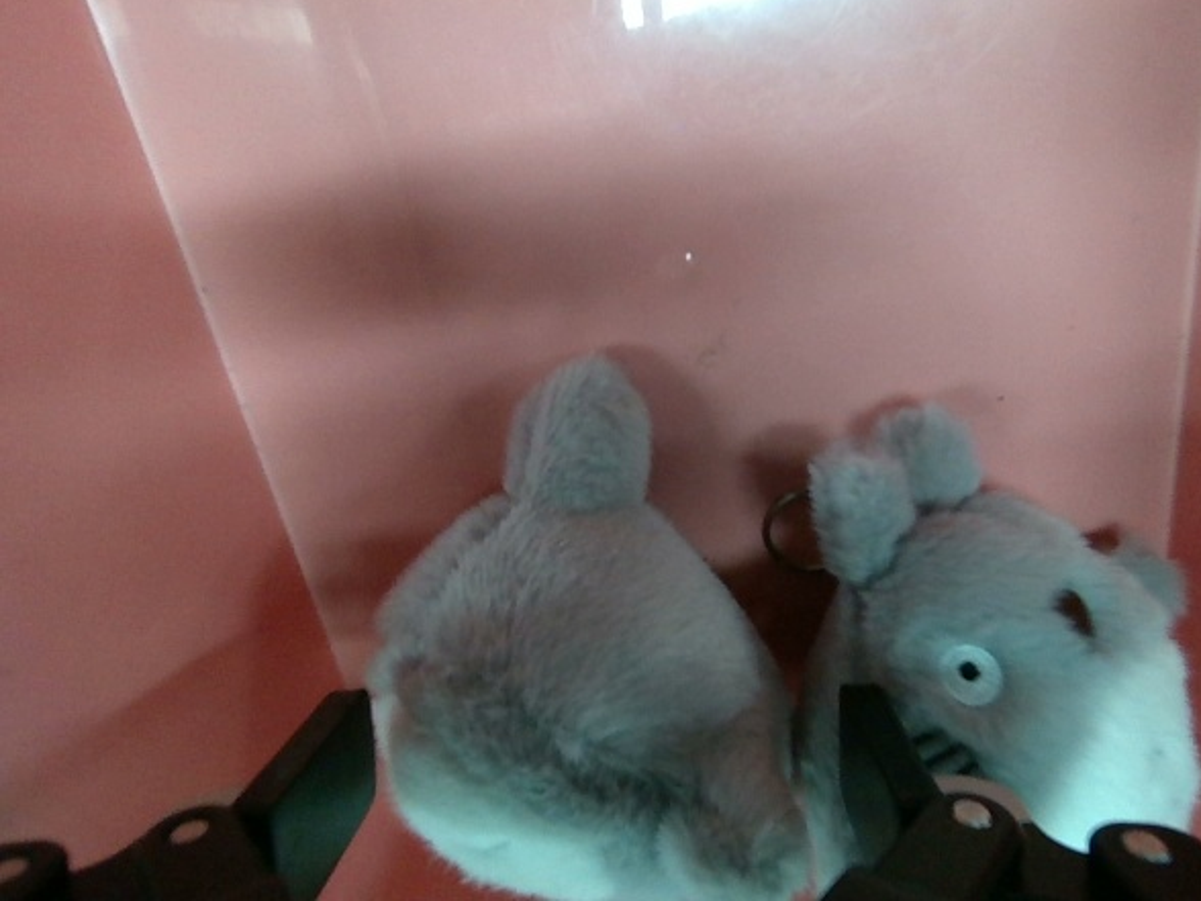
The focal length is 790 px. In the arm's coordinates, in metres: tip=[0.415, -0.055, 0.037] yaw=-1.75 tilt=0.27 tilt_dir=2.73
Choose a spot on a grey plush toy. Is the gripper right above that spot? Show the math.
Grey plush toy: at (585, 679)
Spot straight below the gripper: (606, 701)
Offset right in the image ≈ 0.000 m
Offset up in the image ≈ 0.024 m
Image right, in the arm's axes = (cos(yaw), sin(yaw)) = (cos(-1.75), sin(-1.75)) = (-0.178, -0.984)
Image up, in the arm's axes = (-sin(yaw), cos(yaw)) = (0.984, -0.178)
Move = offset right × image right + offset up × image up = 0.000 × (-0.178, -0.984) + 0.024 × (0.984, -0.178) = (0.024, -0.004) m
New position = tip + move = (0.415, -0.055) + (0.024, -0.004) = (0.439, -0.059) m
Distance to move = √(0.024² + (-0.004)²) = 0.024 m
Lined up (within 0.02 m)? 0.024 ≥ 0.02, so no
